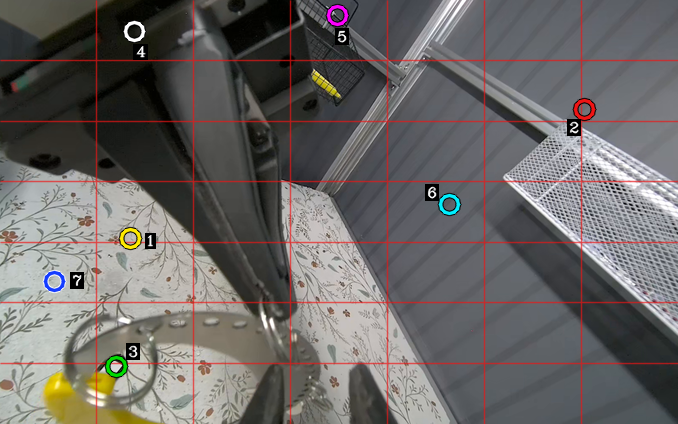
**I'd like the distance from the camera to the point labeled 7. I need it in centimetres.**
Somewhere near 30.7 cm.

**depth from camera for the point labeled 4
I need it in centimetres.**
Its depth is about 7.8 cm.

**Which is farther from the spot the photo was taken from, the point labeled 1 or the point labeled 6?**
I'd go with the point labeled 6.

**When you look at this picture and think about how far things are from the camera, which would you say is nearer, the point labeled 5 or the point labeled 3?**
Should be the point labeled 3.

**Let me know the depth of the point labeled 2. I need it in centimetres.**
The depth is 52.0 cm.

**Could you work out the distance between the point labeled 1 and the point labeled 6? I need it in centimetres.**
Approximately 61.7 cm.

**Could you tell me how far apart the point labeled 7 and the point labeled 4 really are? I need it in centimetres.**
That's roughly 37.8 cm.

